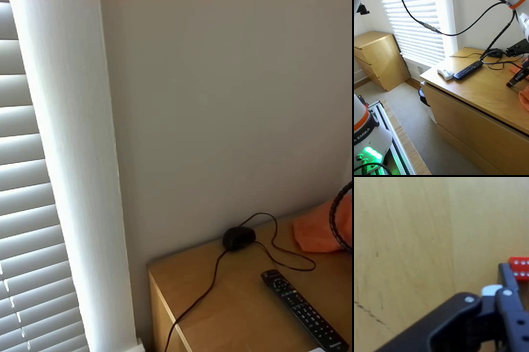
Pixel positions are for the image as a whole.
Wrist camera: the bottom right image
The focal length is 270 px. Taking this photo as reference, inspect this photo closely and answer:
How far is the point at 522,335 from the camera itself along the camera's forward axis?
3.48 inches

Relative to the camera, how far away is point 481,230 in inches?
7.17

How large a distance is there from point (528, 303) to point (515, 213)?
0.203 feet

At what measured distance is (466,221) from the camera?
185 millimetres

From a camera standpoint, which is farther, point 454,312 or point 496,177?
point 496,177

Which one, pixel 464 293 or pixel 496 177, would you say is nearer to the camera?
pixel 464 293

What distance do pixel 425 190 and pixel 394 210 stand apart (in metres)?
0.026

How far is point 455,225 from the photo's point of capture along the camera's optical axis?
0.611 ft

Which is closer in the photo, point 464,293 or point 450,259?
point 464,293

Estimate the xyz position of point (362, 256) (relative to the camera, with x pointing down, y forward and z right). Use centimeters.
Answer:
(-0.6, 19.6, -5.6)

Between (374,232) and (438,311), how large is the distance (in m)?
0.105

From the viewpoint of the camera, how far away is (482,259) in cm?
18.0

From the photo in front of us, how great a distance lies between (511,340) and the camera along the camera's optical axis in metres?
0.086

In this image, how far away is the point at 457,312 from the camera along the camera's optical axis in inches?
4.33

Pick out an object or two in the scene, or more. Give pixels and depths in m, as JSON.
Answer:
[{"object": "red dice", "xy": [522, 268], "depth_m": 0.164}]

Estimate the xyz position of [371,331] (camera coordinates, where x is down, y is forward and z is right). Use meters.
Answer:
(0.045, 0.189, -0.047)

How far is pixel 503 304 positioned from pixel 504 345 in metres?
0.024

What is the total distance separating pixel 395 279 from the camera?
19.0cm
